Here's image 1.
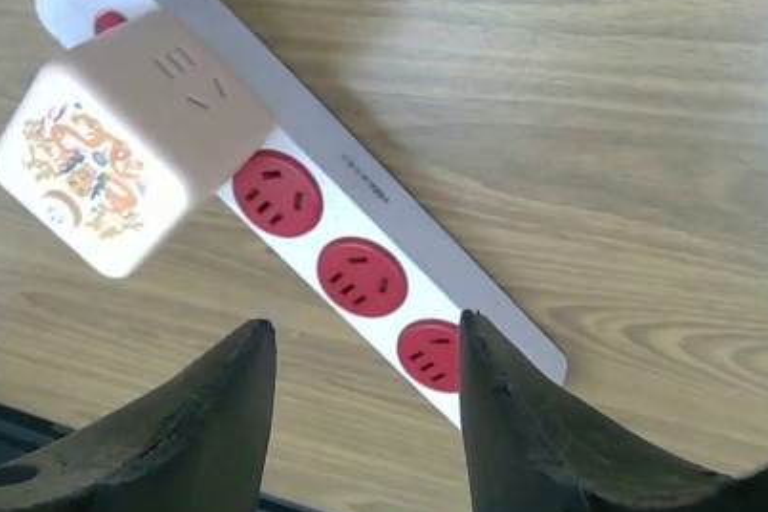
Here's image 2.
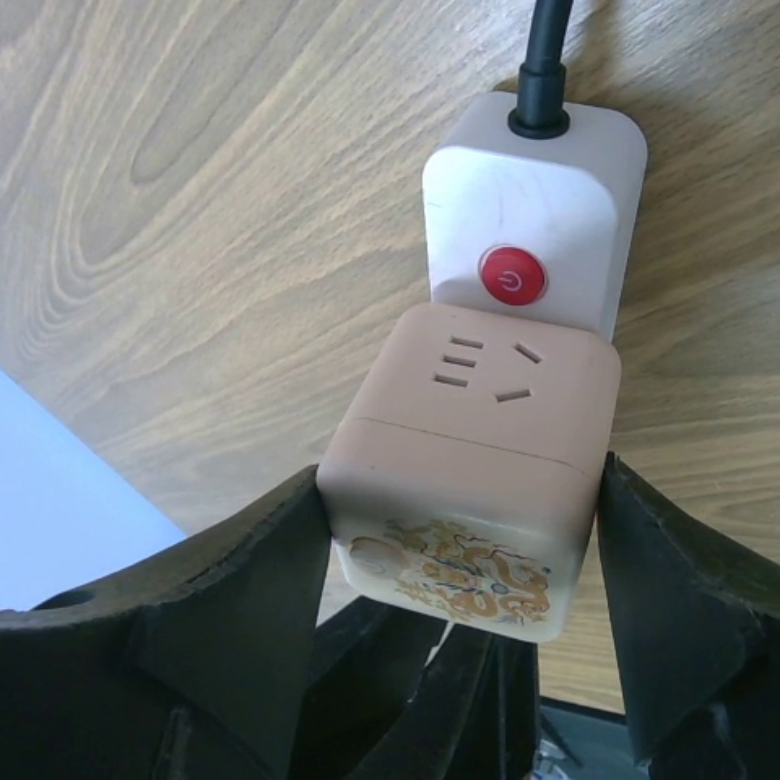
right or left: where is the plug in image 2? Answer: Right
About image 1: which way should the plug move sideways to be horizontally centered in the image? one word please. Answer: Right
